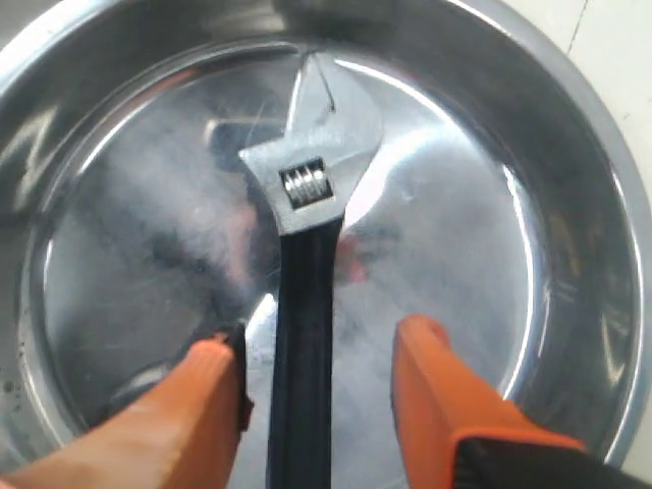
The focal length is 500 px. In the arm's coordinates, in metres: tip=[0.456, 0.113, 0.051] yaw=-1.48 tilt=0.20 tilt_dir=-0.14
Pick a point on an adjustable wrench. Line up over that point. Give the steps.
Adjustable wrench: pixel (305, 195)
Going straight down, the gripper lands at: (312, 282)
Gap right in the picture: about -0.003 m
Gap up in the picture: about 0.031 m
Picture right, in the arm's axes = (cos(yaw), sin(yaw)) = (cos(-1.48), sin(-1.48)) = (0.091, -0.996)
Picture up, in the arm's axes = (-sin(yaw), cos(yaw)) = (0.996, 0.091)
Move = gap right * picture right + gap up * picture up = -0.003 * (0.091, -0.996) + 0.031 * (0.996, 0.091) = (0.031, 0.006) m
New position = tip + move = (0.456, 0.113) + (0.031, 0.006) = (0.487, 0.119) m
Length of the move = sqrt(0.031^2 + 0.006^2) = 0.032 m
Lined up before the move (within 0.02 m)? 0.032 >= 0.02, so no
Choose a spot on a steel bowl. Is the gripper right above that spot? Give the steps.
Steel bowl: pixel (601, 204)
Going straight down, the gripper lands at: (312, 282)
Gap right in the picture: about 0.089 m
Gap up in the picture: about 0.033 m
Picture right, in the arm's axes = (cos(yaw), sin(yaw)) = (cos(-1.48), sin(-1.48)) = (0.091, -0.996)
Picture up, in the arm's axes = (-sin(yaw), cos(yaw)) = (0.996, 0.091)
Move = gap right * picture right + gap up * picture up = 0.089 * (0.091, -0.996) + 0.033 * (0.996, 0.091) = (0.041, -0.086) m
New position = tip + move = (0.456, 0.113) + (0.041, -0.086) = (0.497, 0.027) m
Length of the move = sqrt(0.041^2 + (-0.086)^2) = 0.095 m
Lined up (within 0.02 m)? 0.095 >= 0.02, so no
